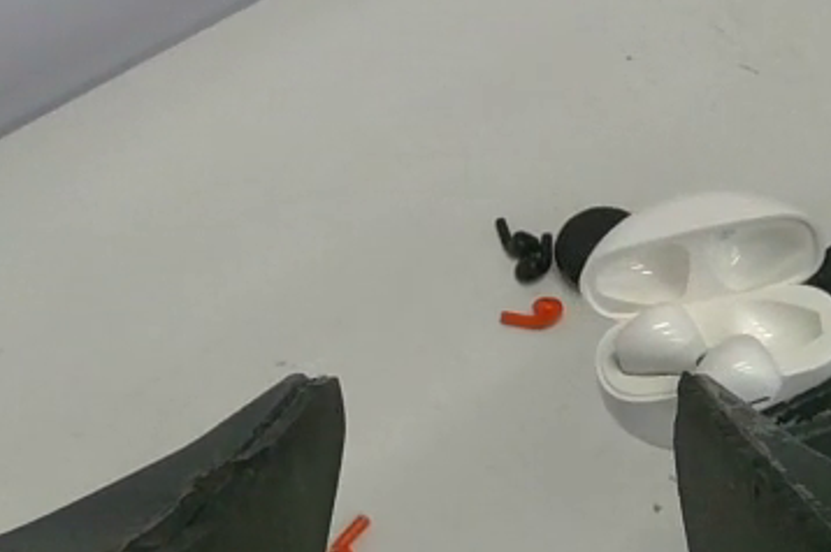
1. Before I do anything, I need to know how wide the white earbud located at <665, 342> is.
1.6 cm
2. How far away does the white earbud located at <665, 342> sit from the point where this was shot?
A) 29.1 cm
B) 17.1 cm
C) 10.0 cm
B
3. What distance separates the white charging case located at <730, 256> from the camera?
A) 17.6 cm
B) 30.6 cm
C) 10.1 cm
A
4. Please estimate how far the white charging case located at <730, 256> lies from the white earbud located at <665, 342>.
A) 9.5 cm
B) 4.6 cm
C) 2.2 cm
C
